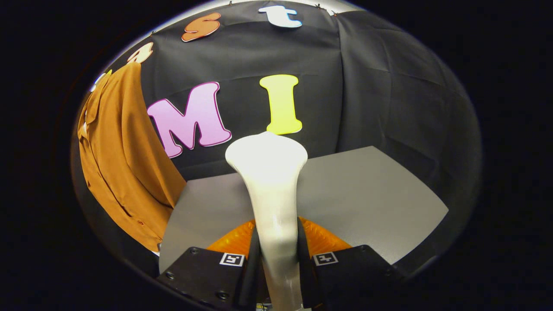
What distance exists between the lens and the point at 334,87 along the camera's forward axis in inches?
23.65

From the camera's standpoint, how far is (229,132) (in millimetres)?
618

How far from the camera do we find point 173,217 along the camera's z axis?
0.653 ft

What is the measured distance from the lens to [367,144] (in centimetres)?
67.4

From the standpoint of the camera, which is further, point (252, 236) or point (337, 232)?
point (337, 232)

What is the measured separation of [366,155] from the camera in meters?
0.297

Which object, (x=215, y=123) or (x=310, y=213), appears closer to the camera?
(x=310, y=213)

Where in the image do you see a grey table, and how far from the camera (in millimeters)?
(367, 194), 205 millimeters

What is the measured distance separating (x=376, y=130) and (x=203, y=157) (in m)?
0.907

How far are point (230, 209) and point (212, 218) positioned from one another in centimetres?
3.6

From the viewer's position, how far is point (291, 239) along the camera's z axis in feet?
0.335

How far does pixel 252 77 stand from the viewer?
500 millimetres

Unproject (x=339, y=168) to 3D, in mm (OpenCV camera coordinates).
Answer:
(121, 16, 267)

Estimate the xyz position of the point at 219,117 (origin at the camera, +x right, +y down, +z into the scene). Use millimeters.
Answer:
(-269, -225, 566)

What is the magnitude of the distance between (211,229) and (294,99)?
25.37 inches

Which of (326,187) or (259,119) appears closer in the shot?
(326,187)

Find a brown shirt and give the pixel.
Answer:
(122,160)

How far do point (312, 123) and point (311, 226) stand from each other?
661mm

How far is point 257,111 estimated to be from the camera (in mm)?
595

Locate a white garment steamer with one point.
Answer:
(270, 190)
